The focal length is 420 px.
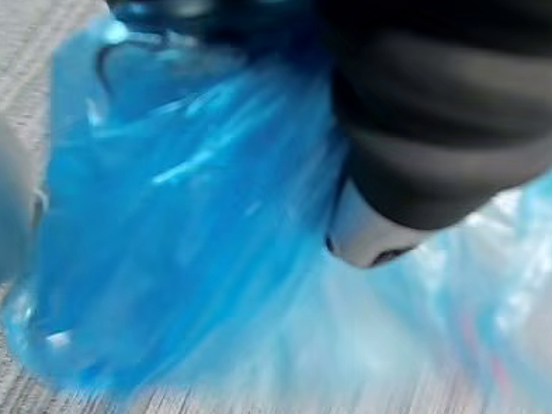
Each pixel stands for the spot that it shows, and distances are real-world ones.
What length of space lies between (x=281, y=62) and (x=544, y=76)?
0.057 m

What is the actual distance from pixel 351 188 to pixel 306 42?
3.2cm

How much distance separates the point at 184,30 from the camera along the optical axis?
0.101 metres

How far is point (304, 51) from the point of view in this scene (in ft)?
0.295

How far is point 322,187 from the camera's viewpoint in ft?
0.310

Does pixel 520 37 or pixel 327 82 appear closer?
pixel 520 37

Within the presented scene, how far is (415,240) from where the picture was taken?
0.260 feet

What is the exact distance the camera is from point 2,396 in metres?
0.488

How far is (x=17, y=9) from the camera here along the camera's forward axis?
52.8 cm

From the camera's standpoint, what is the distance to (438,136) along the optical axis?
56mm

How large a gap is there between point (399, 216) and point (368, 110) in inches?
0.84

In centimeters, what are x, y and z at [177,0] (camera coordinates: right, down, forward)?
(-2.0, -4.2, 9.0)

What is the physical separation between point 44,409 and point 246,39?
56.3 cm

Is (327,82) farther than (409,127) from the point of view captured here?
Yes

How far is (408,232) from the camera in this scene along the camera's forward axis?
0.076m

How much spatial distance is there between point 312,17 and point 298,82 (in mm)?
21

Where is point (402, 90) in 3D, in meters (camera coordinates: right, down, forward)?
(0.016, -0.015, 0.053)

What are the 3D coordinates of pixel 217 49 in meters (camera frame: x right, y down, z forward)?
(-0.013, -0.036, 0.100)

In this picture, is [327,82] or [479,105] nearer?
[479,105]

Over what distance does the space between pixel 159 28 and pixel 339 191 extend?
0.190ft

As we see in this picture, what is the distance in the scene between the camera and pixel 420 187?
0.205 feet
